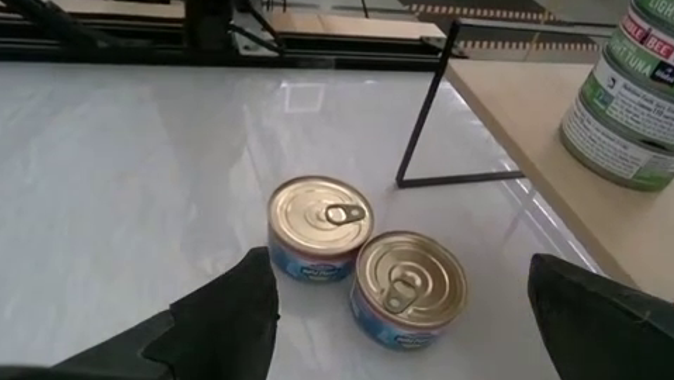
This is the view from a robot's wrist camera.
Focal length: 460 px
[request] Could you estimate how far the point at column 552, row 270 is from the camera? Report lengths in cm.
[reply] approx. 9 centimeters
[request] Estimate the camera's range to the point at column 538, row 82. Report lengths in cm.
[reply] approx. 38 centimeters
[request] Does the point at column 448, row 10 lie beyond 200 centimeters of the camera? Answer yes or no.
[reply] yes
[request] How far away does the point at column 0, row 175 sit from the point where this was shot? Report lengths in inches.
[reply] approx. 16 inches
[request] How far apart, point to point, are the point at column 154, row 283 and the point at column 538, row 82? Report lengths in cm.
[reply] approx. 35 centimeters
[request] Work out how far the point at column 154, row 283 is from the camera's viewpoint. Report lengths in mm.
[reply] approx. 349 millimeters
